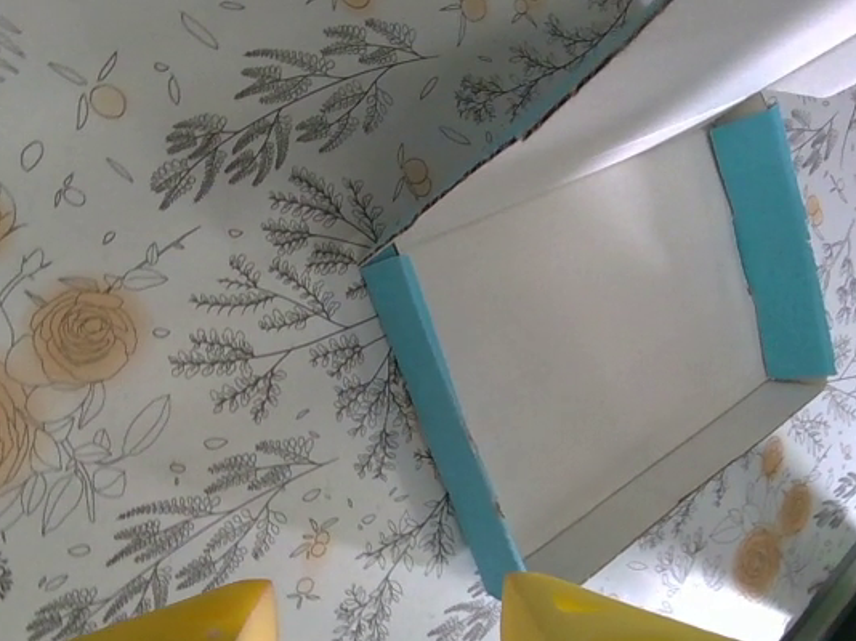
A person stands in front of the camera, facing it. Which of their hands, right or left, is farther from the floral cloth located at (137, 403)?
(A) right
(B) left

B

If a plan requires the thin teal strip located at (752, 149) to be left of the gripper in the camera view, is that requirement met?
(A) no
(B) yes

A

